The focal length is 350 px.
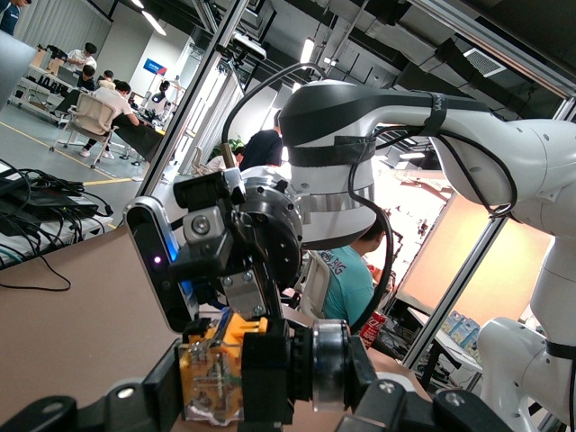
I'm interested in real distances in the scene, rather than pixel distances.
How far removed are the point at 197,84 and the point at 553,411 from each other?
1220 mm

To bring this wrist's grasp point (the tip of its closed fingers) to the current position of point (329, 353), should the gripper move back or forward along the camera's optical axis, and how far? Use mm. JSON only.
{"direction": "back", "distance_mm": 36}

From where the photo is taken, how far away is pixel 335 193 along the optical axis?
0.378 metres

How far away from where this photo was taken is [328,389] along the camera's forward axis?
0.411 ft

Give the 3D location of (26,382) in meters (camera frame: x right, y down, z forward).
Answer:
(-0.382, 0.235, 0.501)

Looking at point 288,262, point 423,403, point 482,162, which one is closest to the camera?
point 423,403

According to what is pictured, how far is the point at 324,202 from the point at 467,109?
206 mm

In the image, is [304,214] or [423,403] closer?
[423,403]

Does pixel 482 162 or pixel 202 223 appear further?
pixel 482 162

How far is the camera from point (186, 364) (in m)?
0.128

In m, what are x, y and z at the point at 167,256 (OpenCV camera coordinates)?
(-0.067, 0.020, 0.189)

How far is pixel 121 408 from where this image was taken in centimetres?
10.4

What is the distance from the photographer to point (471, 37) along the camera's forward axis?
1.152m

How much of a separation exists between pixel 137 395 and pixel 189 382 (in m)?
0.022

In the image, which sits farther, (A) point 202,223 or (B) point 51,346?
(B) point 51,346

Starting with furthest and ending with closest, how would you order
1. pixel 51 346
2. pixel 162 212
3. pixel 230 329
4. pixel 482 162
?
pixel 51 346 → pixel 482 162 → pixel 162 212 → pixel 230 329

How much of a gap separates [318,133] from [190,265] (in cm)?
25.0

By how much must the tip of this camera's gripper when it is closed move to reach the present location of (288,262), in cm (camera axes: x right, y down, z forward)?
(0.9, -3.0, 9.7)

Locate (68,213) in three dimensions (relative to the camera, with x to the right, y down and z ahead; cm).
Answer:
(-68.3, -1.9, 106.4)

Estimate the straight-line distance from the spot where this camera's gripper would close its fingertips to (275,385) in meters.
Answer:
0.039

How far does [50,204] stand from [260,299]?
1081 millimetres

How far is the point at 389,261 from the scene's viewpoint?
0.395 meters

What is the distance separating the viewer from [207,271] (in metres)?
0.146

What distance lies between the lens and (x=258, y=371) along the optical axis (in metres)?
0.124

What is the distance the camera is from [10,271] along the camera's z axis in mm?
710

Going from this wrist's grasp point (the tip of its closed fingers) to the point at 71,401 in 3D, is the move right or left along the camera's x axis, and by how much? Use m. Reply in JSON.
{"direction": "left", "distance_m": 0.057}

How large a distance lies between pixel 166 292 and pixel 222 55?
1.116m
